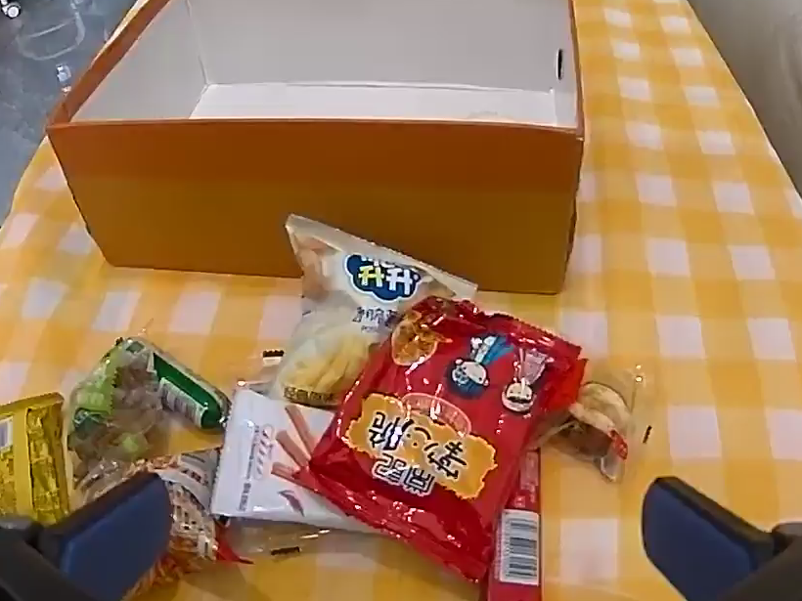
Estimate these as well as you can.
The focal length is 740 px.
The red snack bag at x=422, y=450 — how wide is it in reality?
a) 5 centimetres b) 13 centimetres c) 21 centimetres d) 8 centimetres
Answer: d)
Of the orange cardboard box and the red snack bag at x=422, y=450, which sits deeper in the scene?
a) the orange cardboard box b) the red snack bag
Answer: a)
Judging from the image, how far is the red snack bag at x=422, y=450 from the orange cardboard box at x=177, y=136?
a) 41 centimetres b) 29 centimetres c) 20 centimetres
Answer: c)
